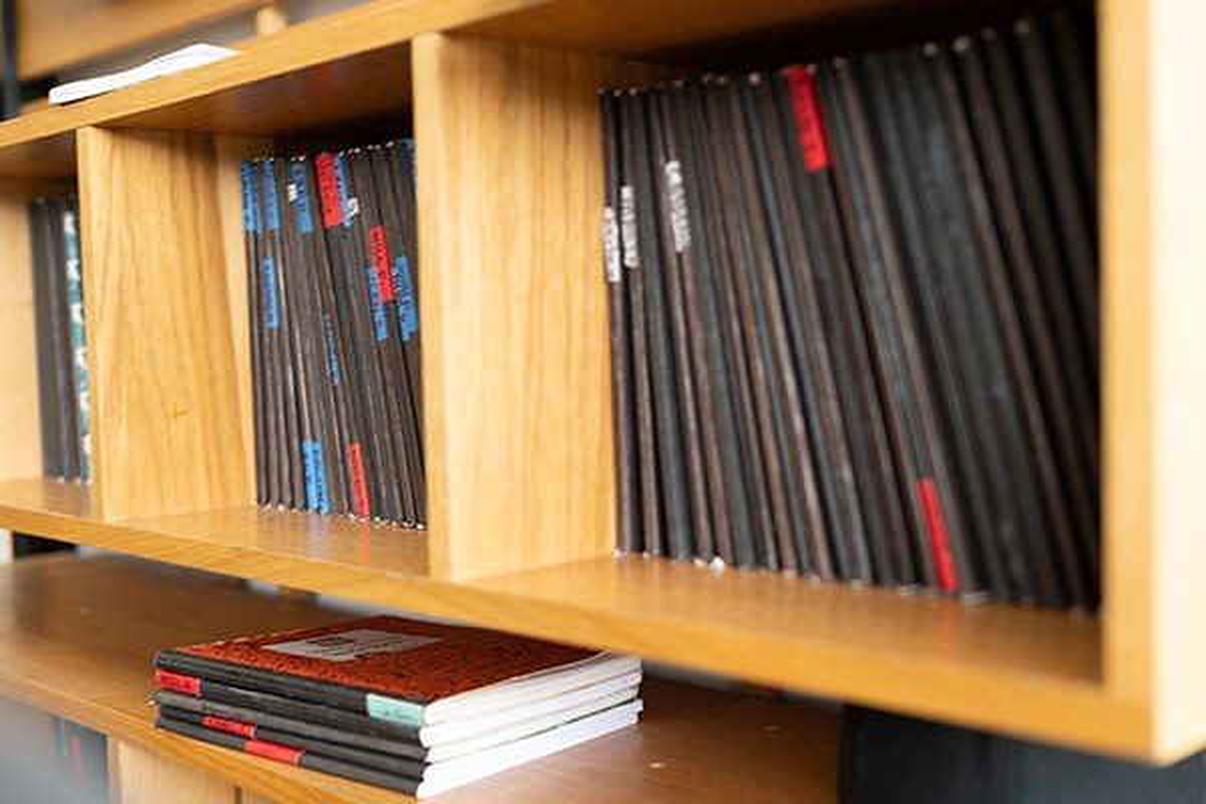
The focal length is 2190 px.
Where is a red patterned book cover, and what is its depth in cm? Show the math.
Position in the image: (396, 666)
Edge pixels: (155, 662), (638, 666)
Size in pixels = √((638 - 155)² + (666 - 662)²) = 483 px
Real size ≈ 36.3 cm
Distance from the camera = focal length × real size / size in pixels = 2190 × 36.3 / 483 = 164.6 cm
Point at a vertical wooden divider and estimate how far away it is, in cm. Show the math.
Position in the image: (513, 304)
Edge pixels: (509, 43), (517, 569)
Size in pixels = √((517 - 509)² + (569 - 43)²) = 526 px
Real size ≈ 35.0 cm
Distance from the camera = focal length × real size / size in pixels = 2190 × 35.0 / 526 = 145.7 cm
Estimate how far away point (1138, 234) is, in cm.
113.6
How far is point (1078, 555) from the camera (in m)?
1.269
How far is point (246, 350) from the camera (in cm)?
184.5
